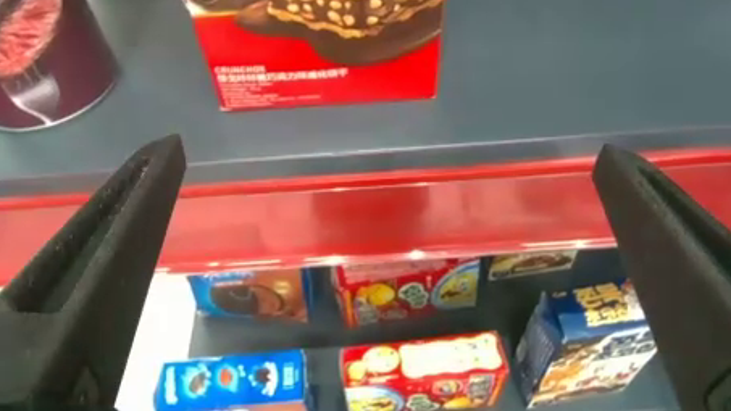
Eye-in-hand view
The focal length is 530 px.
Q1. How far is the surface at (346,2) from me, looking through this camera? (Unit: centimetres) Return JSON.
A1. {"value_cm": 19.4}

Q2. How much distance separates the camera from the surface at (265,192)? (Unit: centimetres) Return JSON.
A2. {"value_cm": 20.7}

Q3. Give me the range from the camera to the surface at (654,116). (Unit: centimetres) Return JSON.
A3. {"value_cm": 21.9}

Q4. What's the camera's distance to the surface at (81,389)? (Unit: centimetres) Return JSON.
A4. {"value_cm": 7.7}

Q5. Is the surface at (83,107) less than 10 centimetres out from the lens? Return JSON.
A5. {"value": false}

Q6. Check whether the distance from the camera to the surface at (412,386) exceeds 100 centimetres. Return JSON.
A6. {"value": false}

